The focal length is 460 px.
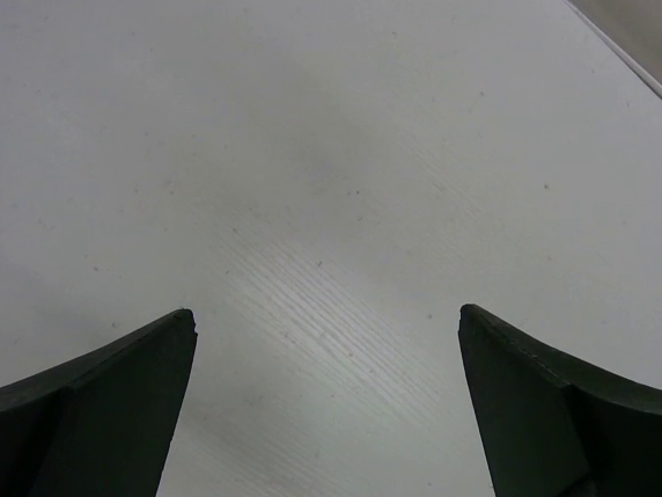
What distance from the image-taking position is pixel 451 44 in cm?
37.5

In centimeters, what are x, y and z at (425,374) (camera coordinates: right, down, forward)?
(6.5, 8.7, 31.1)

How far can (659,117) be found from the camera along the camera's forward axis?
0.424 metres

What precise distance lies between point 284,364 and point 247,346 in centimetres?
2.6

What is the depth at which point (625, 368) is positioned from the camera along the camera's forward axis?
35.6 cm

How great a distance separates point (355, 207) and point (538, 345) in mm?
228

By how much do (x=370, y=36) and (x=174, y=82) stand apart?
0.154 metres

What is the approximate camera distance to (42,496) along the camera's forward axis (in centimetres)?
7.5

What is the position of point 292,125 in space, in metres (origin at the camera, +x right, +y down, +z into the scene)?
(-0.027, -0.086, 0.323)

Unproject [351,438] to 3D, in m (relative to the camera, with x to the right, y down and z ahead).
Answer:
(0.013, 0.122, 0.290)

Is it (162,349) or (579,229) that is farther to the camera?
(579,229)

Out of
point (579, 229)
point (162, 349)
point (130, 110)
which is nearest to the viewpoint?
point (162, 349)

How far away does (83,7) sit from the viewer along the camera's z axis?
30.2cm

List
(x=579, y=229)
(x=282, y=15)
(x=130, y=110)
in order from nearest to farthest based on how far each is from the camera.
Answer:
1. (x=130, y=110)
2. (x=282, y=15)
3. (x=579, y=229)

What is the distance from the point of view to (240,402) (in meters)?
0.277

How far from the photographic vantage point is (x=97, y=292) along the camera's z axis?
27.0 centimetres

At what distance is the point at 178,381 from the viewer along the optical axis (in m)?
0.134

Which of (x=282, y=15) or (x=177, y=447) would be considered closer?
(x=177, y=447)

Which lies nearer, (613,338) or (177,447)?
(177,447)

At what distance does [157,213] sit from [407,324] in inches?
7.08

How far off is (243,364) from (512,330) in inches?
7.97

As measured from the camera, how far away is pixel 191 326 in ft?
0.486

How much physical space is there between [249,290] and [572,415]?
23.7cm
